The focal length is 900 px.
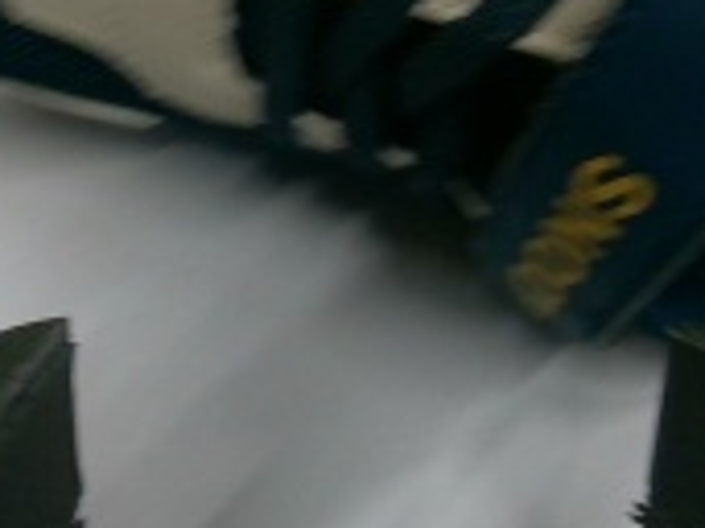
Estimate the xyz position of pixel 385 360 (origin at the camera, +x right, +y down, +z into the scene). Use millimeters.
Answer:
(6, 18, 162)

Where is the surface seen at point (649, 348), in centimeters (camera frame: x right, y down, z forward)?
(5.4, 1.6, 16.6)

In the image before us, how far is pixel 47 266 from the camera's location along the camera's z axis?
164 mm

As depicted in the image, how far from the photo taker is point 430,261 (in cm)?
17.4

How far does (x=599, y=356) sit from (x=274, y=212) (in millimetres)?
67

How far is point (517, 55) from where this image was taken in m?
0.130

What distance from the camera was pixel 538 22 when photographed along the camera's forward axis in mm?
123

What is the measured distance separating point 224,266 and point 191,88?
3.5cm

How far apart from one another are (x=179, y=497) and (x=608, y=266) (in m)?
0.077

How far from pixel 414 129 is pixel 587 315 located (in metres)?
0.039

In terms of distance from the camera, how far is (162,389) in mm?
155

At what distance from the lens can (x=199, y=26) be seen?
141 mm

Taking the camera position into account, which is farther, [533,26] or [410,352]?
[410,352]

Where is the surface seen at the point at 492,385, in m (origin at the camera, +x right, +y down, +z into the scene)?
(0.025, 0.022, 0.160)

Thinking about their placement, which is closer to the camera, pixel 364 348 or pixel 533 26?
pixel 533 26

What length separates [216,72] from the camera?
14.6 cm

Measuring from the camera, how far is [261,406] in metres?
0.155

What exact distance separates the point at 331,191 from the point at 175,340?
0.044m

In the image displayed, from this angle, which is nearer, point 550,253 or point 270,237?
point 550,253

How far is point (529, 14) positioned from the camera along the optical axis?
0.122 meters
